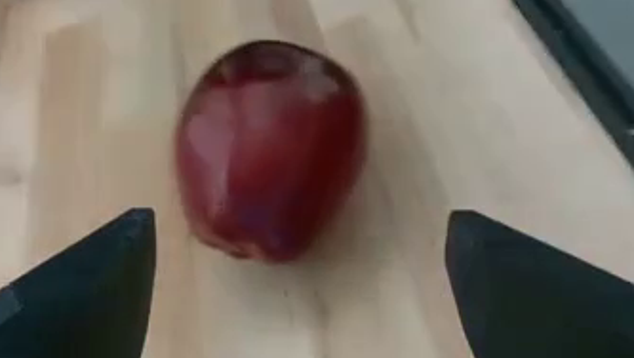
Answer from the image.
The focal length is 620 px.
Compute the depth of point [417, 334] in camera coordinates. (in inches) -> 9.5 in
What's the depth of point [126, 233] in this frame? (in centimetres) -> 9.2 cm
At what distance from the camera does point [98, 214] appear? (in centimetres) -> 30.5 cm
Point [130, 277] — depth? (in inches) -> 3.5 in
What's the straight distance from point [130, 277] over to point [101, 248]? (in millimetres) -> 6 mm
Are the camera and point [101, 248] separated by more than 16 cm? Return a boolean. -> False
